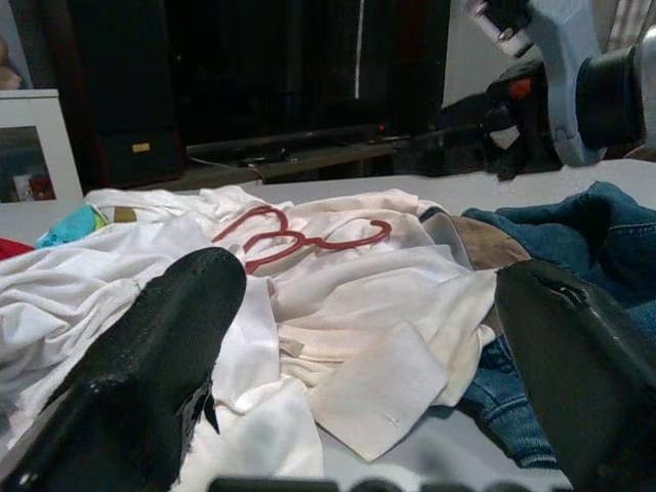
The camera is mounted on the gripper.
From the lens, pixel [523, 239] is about 40 centimetres away.
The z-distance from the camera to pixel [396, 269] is 32 centimetres.
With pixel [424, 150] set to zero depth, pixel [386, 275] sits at 5 centimetres.
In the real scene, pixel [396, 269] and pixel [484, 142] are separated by 12 centimetres, point to point.
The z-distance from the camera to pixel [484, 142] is 24 centimetres.
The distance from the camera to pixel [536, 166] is 24 centimetres.
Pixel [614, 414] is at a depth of 6 centimetres.
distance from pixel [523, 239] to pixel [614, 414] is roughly 37 centimetres
